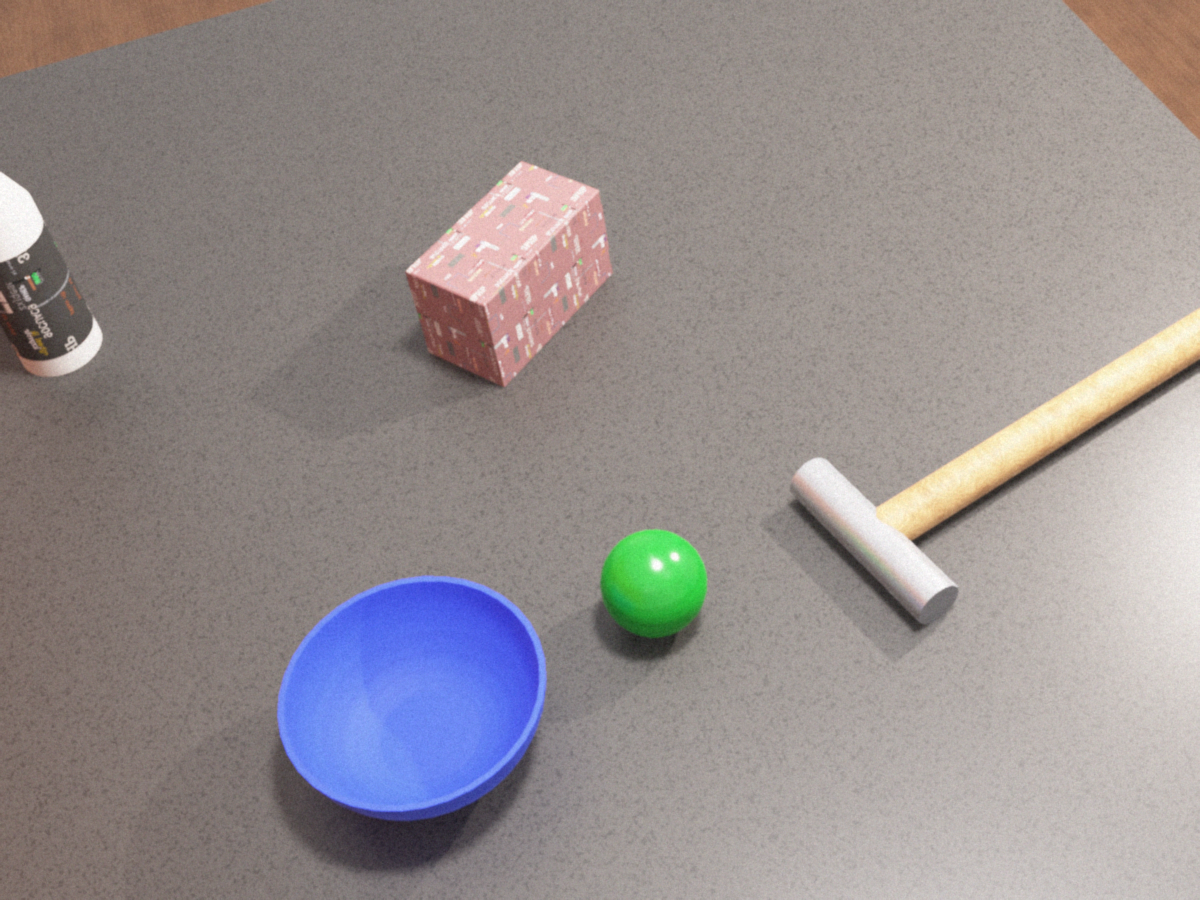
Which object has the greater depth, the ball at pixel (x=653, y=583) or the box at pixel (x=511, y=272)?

Between the box at pixel (x=511, y=272) and the ball at pixel (x=653, y=583), the one that lies farther from the camera is the box.

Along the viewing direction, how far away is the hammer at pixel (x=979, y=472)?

The distance between the lens and the hammer at pixel (x=979, y=472) is 83.9 centimeters.

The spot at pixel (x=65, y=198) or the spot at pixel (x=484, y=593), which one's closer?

In this photo, of the spot at pixel (x=484, y=593) and the spot at pixel (x=65, y=198), the one closer to the camera is the spot at pixel (x=484, y=593).

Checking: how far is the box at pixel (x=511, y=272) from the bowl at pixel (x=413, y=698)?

A string stretched from the box at pixel (x=511, y=272) to the bowl at pixel (x=413, y=698) would measure 26.5 centimeters.

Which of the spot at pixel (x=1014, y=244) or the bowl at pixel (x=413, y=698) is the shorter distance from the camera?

The spot at pixel (x=1014, y=244) and the bowl at pixel (x=413, y=698) differ in depth, and the closer of them is the bowl at pixel (x=413, y=698).

